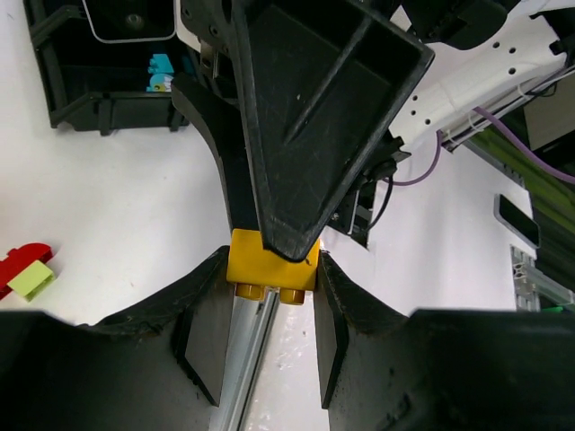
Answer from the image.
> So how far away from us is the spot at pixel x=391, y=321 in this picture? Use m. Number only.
0.075
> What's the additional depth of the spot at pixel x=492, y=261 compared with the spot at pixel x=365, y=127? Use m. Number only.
0.621
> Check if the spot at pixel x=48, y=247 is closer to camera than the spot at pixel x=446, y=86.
yes
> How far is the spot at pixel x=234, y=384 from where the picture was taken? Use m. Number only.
0.422
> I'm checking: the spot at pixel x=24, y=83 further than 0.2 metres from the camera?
yes
